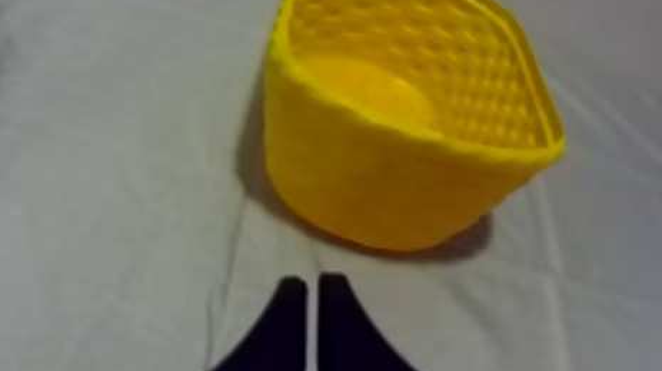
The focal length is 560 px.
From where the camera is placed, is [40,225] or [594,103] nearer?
[40,225]

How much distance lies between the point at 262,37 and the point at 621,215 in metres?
0.359

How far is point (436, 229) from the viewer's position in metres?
0.326

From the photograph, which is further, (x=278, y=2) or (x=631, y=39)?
(x=631, y=39)

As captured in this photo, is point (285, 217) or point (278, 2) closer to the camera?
point (285, 217)

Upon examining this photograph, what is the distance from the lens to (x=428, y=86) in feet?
1.509

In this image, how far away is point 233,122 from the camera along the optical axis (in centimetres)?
38.5

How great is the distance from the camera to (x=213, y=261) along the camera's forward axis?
30.5cm

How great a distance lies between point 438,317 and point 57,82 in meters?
0.301

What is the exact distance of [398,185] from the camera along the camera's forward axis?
0.945 feet

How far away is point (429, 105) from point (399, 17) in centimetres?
7.7

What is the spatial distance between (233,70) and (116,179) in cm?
14.4

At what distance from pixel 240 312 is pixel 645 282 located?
0.334 meters

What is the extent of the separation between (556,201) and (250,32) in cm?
29.8

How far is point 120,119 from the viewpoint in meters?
0.353

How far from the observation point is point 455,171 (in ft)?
0.906

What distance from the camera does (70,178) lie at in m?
0.310

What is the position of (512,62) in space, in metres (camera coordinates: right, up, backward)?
(0.136, 0.092, -0.395)

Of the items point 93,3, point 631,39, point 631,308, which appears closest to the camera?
point 631,308

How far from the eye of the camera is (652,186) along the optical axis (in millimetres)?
512

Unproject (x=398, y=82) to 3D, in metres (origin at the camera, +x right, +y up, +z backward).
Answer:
(0.057, 0.088, -0.468)

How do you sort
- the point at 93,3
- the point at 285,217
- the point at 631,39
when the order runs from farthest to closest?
the point at 631,39
the point at 93,3
the point at 285,217

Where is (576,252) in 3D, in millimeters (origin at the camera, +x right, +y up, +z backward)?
(193, -54, -406)
